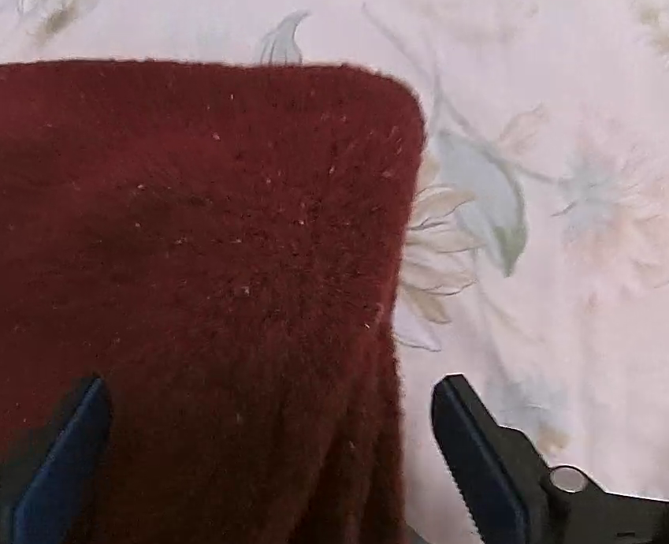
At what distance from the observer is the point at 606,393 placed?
0.18 meters

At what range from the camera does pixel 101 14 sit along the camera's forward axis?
284 millimetres

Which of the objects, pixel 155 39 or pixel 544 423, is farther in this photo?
pixel 155 39

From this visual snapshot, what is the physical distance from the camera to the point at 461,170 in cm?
22.2

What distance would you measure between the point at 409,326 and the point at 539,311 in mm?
58

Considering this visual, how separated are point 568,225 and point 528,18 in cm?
13.7

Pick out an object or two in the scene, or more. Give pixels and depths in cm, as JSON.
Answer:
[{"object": "bed", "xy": [600, 24], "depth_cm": 24.4}]

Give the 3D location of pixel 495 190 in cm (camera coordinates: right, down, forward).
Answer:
(7.6, -3.7, 21.6)

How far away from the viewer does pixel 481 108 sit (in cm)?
23.0

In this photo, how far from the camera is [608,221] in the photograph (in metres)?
0.20

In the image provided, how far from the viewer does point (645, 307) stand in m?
0.19

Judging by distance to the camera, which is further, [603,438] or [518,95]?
[518,95]

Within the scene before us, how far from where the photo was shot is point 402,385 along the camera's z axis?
0.20 meters

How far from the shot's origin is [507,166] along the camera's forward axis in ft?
0.72

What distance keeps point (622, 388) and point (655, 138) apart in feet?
0.44

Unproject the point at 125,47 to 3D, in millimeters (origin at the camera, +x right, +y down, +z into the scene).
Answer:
(-131, -144, 266)

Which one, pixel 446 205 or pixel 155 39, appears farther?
pixel 155 39

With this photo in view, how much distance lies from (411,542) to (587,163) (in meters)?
0.19
